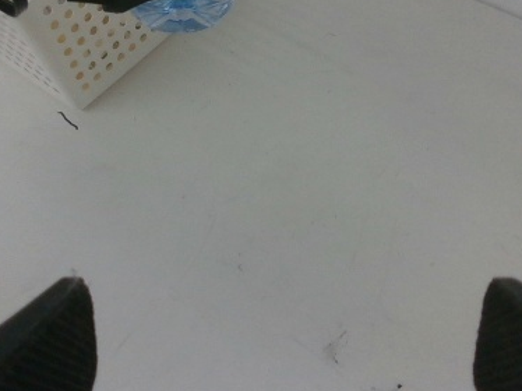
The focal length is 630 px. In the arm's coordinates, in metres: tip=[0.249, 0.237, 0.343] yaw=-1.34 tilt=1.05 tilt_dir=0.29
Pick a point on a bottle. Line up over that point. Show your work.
Bottle: at (184, 11)
Spot straight below the gripper: below the picture
Gap right in the picture ≈ -0.048 m
Gap up in the picture ≈ 0.211 m
Picture right, in the arm's axes = (cos(yaw), sin(yaw)) = (cos(-1.34), sin(-1.34)) = (0.229, -0.973)
Picture up, in the arm's axes = (-sin(yaw), cos(yaw)) = (0.973, 0.229)
Move = gap right · picture right + gap up · picture up = -0.048 · (0.229, -0.973) + 0.211 · (0.973, 0.229) = (0.194, 0.095) m
Target = tip + move = (0.249, 0.237) + (0.194, 0.095) = (0.443, 0.332) m
Length of the move = √(0.194² + 0.095²) = 0.216 m
Already lined up (within 0.02 m)? 0.216 ≥ 0.02, so no
